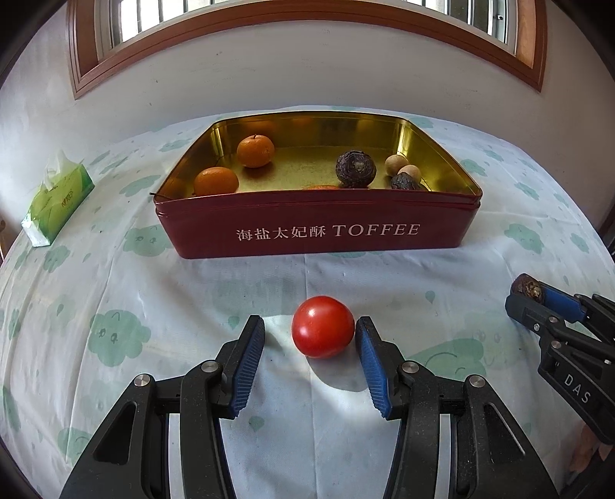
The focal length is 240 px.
(1) Is it correct to say that the round red tomato at 323,323 sits nearer to the camera than the dark wrinkled fruit at 355,169?
Solution: Yes.
(2) If the gripper traveled in a straight line from the camera to each object, which trip would be longer, the round red tomato at 323,323 or the dark wrinkled fruit at 355,169?
Solution: The dark wrinkled fruit.
